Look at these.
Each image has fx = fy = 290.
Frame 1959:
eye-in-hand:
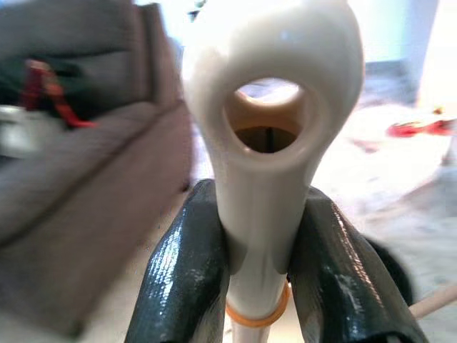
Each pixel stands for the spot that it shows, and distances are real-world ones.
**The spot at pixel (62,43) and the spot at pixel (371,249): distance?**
roughly 1154 millimeters

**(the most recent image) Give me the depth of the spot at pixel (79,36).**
roughly 938 millimeters

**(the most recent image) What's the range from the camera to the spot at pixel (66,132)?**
roughly 883 millimeters

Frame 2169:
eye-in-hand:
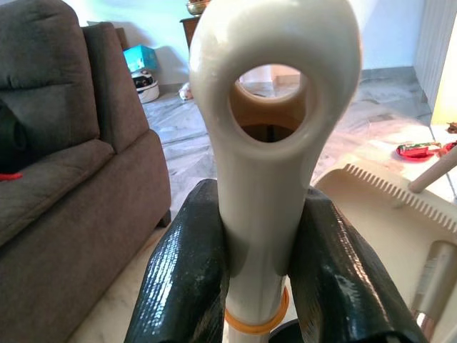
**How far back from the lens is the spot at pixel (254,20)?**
roughly 75 millimeters

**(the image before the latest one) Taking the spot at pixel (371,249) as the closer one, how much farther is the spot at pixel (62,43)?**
roughly 888 millimeters

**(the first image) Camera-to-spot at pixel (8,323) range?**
roughly 969 millimeters

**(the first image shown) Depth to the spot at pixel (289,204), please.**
roughly 62 millimeters

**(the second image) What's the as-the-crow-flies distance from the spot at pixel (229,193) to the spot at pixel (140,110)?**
roughly 1041 millimeters

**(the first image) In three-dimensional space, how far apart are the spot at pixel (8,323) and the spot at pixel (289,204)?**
roughly 1289 millimeters

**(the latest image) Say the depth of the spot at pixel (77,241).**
roughly 810 millimeters

